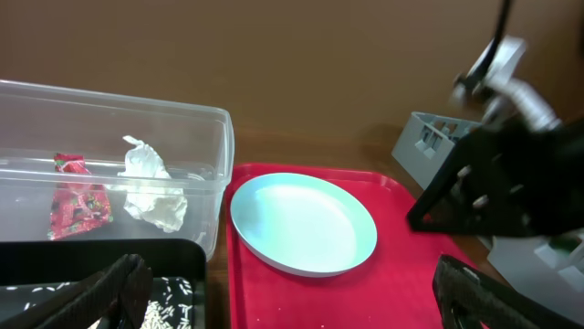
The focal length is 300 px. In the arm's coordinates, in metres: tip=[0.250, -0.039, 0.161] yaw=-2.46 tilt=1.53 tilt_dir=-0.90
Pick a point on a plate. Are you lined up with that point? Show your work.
Plate: at (305, 225)
Going straight down, the gripper lands: below the image
Gap right in the image ≈ 0.054 m
Gap up in the image ≈ 0.232 m
Image right, in the arm's axes = (cos(yaw), sin(yaw)) = (cos(-2.46), sin(-2.46)) = (-0.777, -0.630)
Image up, in the arm's axes = (-sin(yaw), cos(yaw)) = (0.630, -0.777)
Move = gap right × image right + gap up × image up = 0.054 × (-0.777, -0.630) + 0.232 × (0.630, -0.777) = (0.104, -0.214) m
New position = tip + move = (0.250, -0.039) + (0.104, -0.214) = (0.354, -0.253) m
Distance to move = √(0.104² + (-0.214)²) = 0.238 m
Lined up (within 0.02 m)? 0.238 ≥ 0.02, so no
